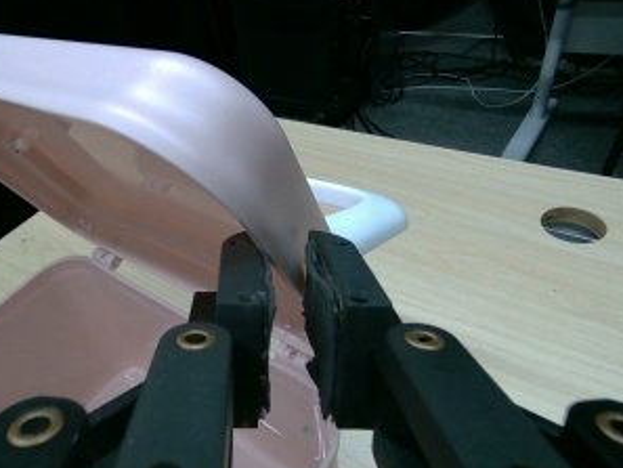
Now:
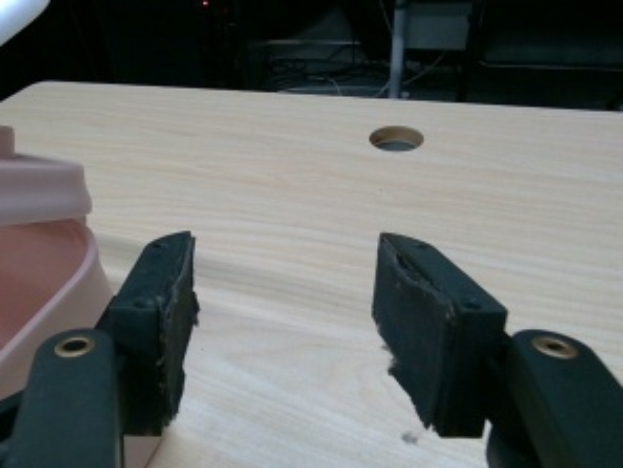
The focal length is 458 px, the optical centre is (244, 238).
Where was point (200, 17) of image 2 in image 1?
[333, 10]
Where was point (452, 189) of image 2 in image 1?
out of view
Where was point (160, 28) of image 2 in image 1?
[292, 23]
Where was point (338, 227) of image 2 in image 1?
[507, 330]
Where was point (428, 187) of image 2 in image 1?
[612, 296]
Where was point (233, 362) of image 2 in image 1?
hidden
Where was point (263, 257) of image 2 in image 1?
hidden
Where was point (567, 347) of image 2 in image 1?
on the gripper
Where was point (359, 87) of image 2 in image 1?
[497, 88]
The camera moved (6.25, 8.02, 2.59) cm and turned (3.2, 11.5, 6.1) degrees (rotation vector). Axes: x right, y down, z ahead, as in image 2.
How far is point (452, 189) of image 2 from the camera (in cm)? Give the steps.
Match in image 1: out of view, so can't triangulate
Depth by eye ~ 36.3 cm
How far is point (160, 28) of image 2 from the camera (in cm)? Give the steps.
Match in image 1: (292, 23)
Lens distortion: small
Corrected for the turn = (292, 23) rotated by (-3.2, -11.5, -6.1) degrees = (178, 54)
Shift in y = 54 - 28 = 26 px
Pixels from centre = 54 - 238 = -184 px
Depth = (focal length * move down - pixels from centre * move ahead) / shift = (458 * 8.02 - (-184) * 2.59) / 26 = (3673.16 - (-476.56)) / 26 = 4149.72 / 26 = 159.6 cm
